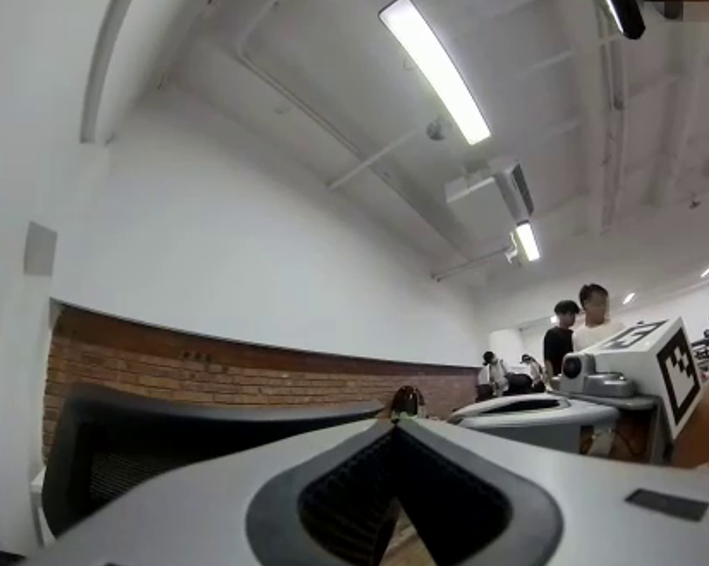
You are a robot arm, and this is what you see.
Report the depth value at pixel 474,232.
The camera is 110.3 inches from pixel 474,232.
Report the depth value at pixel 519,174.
The camera is 81.7 inches from pixel 519,174.
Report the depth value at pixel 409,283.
The camera is 134.5 inches from pixel 409,283.
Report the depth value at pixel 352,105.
The camera is 83.5 inches from pixel 352,105.
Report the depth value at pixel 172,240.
The camera is 58.7 inches from pixel 172,240.
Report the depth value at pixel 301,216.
The camera is 93.2 inches from pixel 301,216.
